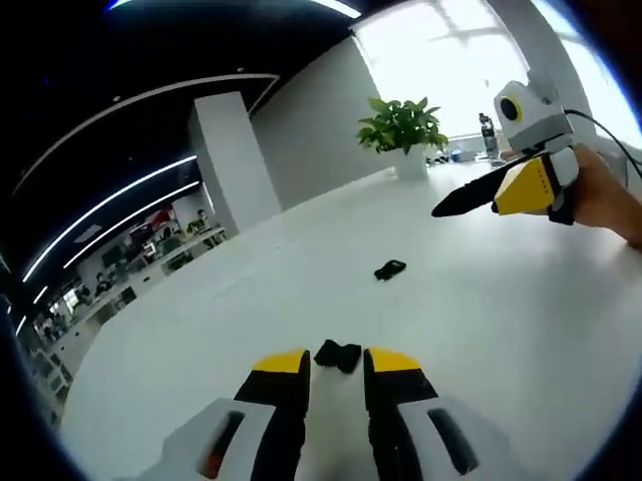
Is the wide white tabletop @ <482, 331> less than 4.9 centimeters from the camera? nope
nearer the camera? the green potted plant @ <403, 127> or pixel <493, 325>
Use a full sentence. When the green potted plant @ <403, 127> and pixel <493, 325> are compared by distance to the camera, the closer is pixel <493, 325>.
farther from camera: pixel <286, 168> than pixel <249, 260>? yep
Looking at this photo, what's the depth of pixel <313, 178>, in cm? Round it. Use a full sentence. Judging by eye, pixel <313, 178> is 278 centimeters from the camera.
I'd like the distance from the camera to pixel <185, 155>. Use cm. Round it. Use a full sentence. Looking through the camera, pixel <185, 155> is about 321 centimeters away.
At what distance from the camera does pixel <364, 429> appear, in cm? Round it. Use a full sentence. Judging by eye, pixel <364, 429> is 7 centimeters from the camera.
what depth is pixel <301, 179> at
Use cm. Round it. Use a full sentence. Seen from the camera, pixel <301, 179> lies at a depth of 291 centimeters.
